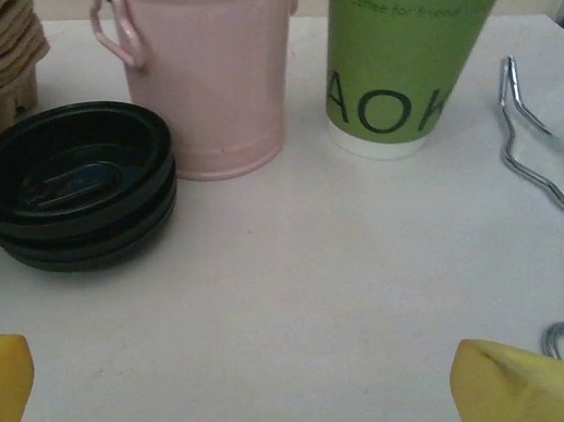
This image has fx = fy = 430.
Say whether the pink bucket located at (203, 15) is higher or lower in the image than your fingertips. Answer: Higher.
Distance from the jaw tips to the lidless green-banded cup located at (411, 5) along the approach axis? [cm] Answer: Roughly 13.3 centimetres.
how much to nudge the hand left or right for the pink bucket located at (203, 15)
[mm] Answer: Left by 17 millimetres.
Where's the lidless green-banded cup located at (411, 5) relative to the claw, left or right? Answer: Right.
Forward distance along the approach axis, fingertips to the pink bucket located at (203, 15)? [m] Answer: Roughly 0.127 metres.
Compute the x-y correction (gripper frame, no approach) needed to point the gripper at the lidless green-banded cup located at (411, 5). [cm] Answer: Right by 7.2 centimetres / up by 6.7 centimetres.
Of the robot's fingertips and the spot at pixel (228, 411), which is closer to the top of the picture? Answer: The robot's fingertips.
